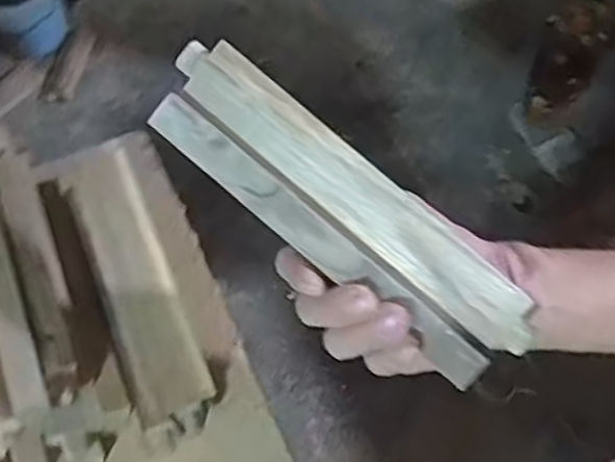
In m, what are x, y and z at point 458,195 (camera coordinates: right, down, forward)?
(0.338, -0.080, 1.605)

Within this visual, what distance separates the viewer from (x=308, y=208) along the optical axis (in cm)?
38.2

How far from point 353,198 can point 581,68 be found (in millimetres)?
1186

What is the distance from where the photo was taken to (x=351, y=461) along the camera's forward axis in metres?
1.309

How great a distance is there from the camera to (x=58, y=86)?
68.20 inches

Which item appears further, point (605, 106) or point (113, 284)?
point (605, 106)

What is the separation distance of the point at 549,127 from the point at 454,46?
309 mm

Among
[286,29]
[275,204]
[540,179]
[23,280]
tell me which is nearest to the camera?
[275,204]

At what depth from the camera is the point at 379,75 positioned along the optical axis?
5.827 feet

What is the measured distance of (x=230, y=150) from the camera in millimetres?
378

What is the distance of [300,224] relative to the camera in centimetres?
37.5

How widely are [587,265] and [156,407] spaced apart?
290 millimetres

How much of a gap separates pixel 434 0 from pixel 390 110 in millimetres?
331

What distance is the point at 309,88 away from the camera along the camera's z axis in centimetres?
171.8

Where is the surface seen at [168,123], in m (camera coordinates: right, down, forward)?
(-0.072, -0.056, 0.377)

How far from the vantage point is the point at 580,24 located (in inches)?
50.20

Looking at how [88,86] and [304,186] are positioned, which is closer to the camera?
[304,186]

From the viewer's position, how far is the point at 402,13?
6.147 ft

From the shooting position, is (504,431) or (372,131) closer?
(504,431)

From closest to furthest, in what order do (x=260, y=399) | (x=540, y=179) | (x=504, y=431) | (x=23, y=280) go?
1. (x=23, y=280)
2. (x=260, y=399)
3. (x=504, y=431)
4. (x=540, y=179)

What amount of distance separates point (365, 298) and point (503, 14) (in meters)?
1.606

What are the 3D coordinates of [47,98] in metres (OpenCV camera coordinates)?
(-0.614, -0.313, 1.721)

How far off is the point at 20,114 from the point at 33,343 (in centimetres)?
136.0
